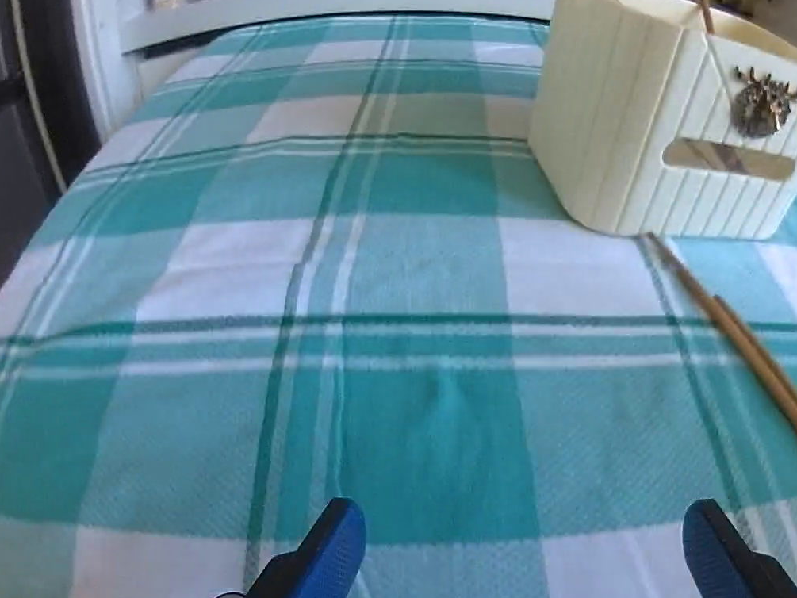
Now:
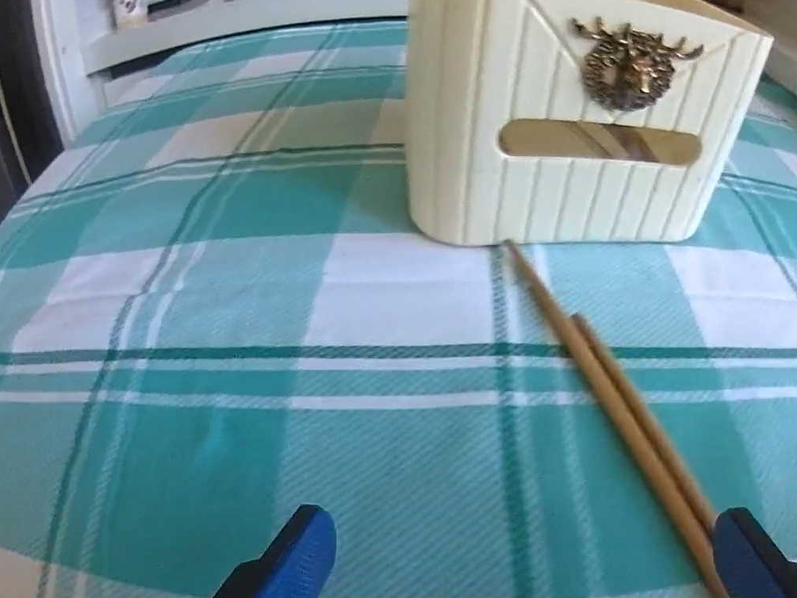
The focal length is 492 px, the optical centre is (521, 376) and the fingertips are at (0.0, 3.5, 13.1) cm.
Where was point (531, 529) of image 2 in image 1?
[728, 454]
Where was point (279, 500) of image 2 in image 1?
[529, 447]
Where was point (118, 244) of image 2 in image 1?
[250, 214]
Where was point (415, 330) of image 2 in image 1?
[602, 303]
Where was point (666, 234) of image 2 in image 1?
[757, 233]
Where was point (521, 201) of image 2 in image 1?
[666, 203]
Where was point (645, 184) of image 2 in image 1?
[753, 194]
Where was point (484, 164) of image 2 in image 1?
[648, 172]
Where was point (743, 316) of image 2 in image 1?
out of view
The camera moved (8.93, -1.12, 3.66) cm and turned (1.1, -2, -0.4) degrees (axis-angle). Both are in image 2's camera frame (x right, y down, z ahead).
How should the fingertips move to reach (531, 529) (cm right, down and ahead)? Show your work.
Match in image 1: (728, 454)
Lens distortion: too large to triangulate
Depth by eye ≈ 15.0 cm
Right of the camera = (x - centre x) * depth / focal length = (531 - 521) * 15.0 / 492 = 0.3 cm
Down from the camera = (y - centre y) * depth / focal length = (529 - 376) * 15.0 / 492 = 4.7 cm
Offset = (right, down, depth) - fingertips = (0.3, 4.7, 15.0) - (0.0, 3.5, 13.1) = (0.3, 1.2, 1.9) cm
Between the fingers? no
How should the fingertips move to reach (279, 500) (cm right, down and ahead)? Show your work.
Match in image 1: (529, 447)
Lens distortion: too large to triangulate
Depth by eye ≈ 14.3 cm
Right of the camera ≈ -7.9 cm
Down from the camera ≈ 4.0 cm
Offset = (right, down, depth) - fingertips = (-7.9, 4.0, 14.3) - (0.0, 3.5, 13.1) = (-7.9, 0.5, 1.2) cm
Between the fingers? no
